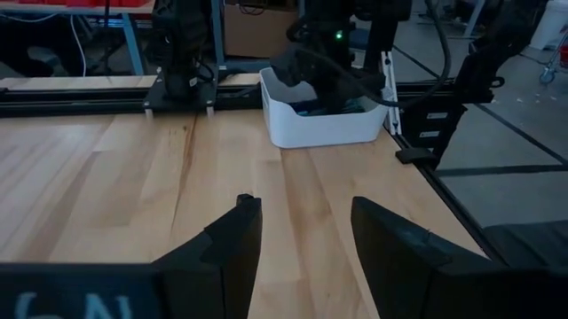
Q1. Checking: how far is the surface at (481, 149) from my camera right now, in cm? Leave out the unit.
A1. 199.1

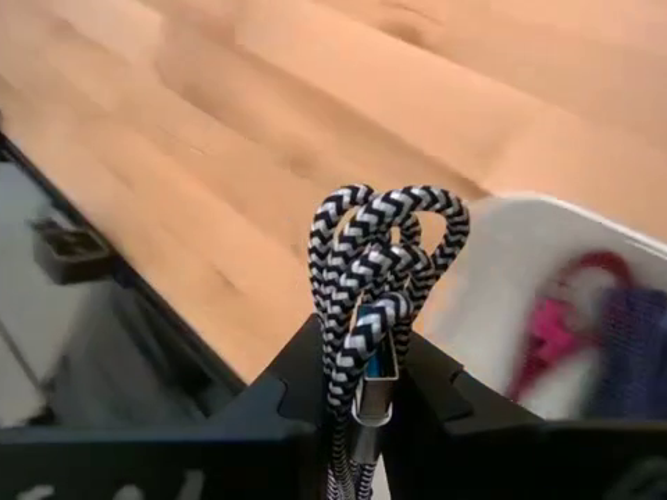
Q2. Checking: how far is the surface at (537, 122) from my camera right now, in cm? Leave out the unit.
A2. 20.7

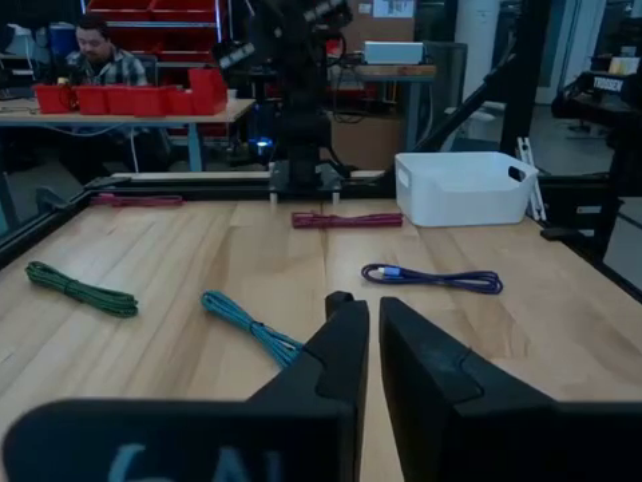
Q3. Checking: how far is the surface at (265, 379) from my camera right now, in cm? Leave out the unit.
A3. 35.0

